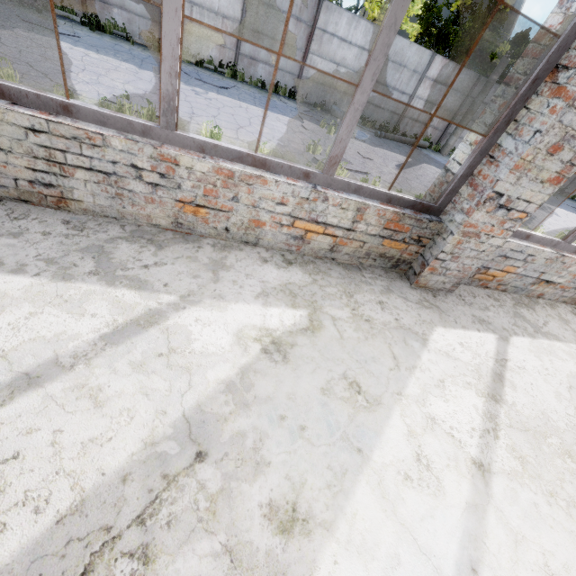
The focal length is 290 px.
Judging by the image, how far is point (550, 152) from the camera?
225cm

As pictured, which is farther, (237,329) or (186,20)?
(186,20)

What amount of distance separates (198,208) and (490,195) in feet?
8.18

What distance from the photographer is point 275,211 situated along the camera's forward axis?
2551mm

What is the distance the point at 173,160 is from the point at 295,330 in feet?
5.16

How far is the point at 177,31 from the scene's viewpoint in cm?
173

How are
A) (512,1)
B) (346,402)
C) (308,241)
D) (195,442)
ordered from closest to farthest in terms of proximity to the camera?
(195,442)
(346,402)
(308,241)
(512,1)

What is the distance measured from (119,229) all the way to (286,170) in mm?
1470

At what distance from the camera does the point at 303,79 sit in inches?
557

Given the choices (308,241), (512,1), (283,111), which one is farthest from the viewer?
(512,1)

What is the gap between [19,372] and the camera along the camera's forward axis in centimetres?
145

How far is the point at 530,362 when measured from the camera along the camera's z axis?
2904mm

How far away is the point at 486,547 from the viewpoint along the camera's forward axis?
1564 mm

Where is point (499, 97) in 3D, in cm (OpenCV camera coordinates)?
(183, -164, 249)

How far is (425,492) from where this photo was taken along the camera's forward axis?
1666 millimetres

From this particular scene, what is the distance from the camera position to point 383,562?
1376 mm

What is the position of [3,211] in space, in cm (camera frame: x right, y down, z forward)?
(-210, -57, 213)

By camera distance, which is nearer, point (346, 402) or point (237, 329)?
point (346, 402)

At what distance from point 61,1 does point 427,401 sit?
18018mm

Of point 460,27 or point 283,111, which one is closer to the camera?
point 283,111

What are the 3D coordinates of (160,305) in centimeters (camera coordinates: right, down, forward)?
(-88, 12, 199)

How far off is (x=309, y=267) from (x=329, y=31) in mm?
15293

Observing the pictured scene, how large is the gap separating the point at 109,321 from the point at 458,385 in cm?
263
